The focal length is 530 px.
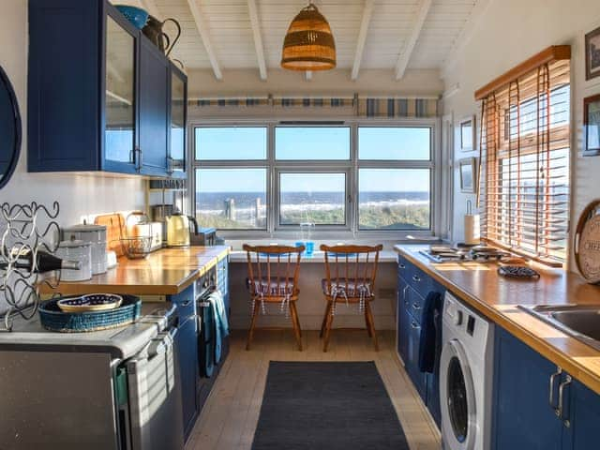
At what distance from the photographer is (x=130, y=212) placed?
370cm

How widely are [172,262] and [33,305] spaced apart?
945mm

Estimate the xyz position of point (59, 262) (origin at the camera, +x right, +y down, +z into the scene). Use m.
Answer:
(-0.88, 0.14, 1.94)

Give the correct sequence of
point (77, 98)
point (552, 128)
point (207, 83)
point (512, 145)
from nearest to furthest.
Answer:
point (77, 98)
point (552, 128)
point (512, 145)
point (207, 83)

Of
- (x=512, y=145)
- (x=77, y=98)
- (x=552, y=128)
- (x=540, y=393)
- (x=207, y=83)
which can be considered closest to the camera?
(x=540, y=393)

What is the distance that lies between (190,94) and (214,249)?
1.86 metres

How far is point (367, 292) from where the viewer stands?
4.11 m

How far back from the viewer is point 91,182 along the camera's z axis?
3059mm

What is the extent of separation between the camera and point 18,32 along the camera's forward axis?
231cm

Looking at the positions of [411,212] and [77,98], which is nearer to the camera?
[77,98]

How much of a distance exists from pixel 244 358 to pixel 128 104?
7.03 feet

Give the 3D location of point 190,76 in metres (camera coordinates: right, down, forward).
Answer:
(-1.01, -1.38, 4.93)

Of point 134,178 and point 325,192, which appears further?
point 325,192

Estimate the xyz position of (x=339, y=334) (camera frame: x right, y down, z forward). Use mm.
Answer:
(353, 969, 4723)

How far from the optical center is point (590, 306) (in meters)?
1.91

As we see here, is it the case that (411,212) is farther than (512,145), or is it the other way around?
(411,212)

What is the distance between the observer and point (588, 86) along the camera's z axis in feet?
8.07

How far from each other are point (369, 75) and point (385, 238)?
1.52 m

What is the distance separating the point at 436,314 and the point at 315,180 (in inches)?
104

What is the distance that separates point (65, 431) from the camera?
66.2 inches

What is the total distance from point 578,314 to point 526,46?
1870mm

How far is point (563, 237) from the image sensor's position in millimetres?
2695

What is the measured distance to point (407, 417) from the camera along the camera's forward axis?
9.90ft
